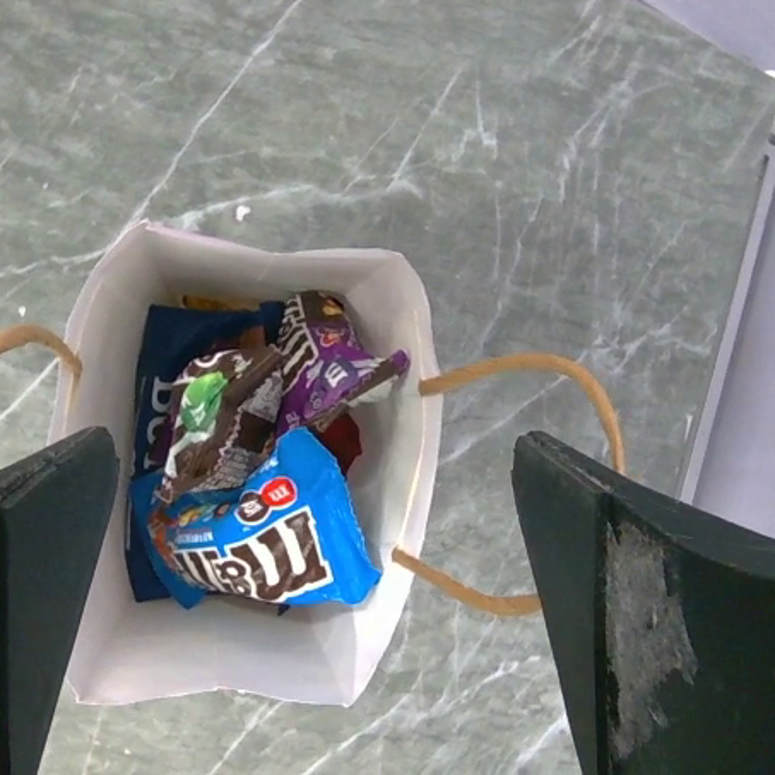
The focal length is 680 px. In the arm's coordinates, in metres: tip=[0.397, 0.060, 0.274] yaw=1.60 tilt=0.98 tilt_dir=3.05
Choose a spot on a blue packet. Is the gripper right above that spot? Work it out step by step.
Blue packet: at (279, 539)
Going straight down, the gripper lands at: (286, 429)
Error right in the picture: about 0.000 m
Error up in the picture: about -0.039 m
Picture right, in the arm's axes = (cos(yaw), sin(yaw)) = (cos(1.60), sin(1.60)) = (-0.029, 1.000)
Picture up, in the arm's axes = (-sin(yaw), cos(yaw)) = (-1.000, -0.029)
Move = error right * picture right + error up * picture up = 0.000 * (-0.029, 1.000) + (-0.039) * (-1.000, -0.029) = (0.039, 0.001) m
Target = tip + move = (0.397, 0.060) + (0.039, 0.001) = (0.436, 0.061) m
Distance to move = sqrt(0.039^2 + 0.001^2) = 0.039 m
Lined up (within 0.02 m)? 0.039 >= 0.02, so no
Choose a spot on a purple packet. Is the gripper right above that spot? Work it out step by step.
Purple packet: at (332, 373)
Going straight down, the gripper lands at: (286, 429)
Error right in the picture: about 0.018 m
Error up in the picture: about 0.019 m
Picture right, in the arm's axes = (cos(yaw), sin(yaw)) = (cos(1.60), sin(1.60)) = (-0.029, 1.000)
Picture up, in the arm's axes = (-sin(yaw), cos(yaw)) = (-1.000, -0.029)
Move = error right * picture right + error up * picture up = 0.018 * (-0.029, 1.000) + 0.019 * (-1.000, -0.029) = (-0.020, 0.017) m
Target = tip + move = (0.397, 0.060) + (-0.020, 0.017) = (0.377, 0.077) m
Distance to move = sqrt((-0.020)^2 + 0.017^2) = 0.026 m
Lined up (within 0.02 m)? 0.026 >= 0.02, so no
